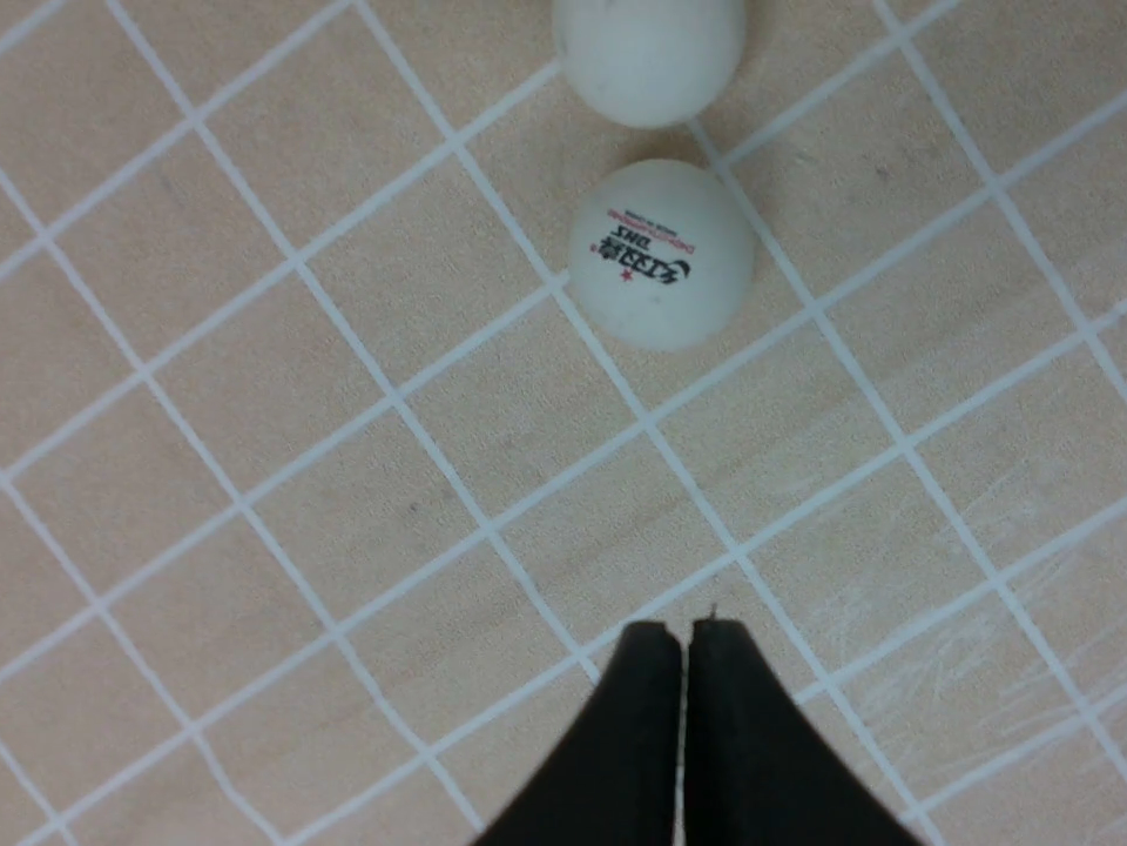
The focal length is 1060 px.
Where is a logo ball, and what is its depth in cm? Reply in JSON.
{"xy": [659, 256], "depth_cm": 20.6}
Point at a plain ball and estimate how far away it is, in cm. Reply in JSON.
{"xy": [649, 54], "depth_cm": 20.2}
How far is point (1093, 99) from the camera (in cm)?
23.3
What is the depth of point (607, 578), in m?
0.258
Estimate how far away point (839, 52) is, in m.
0.235
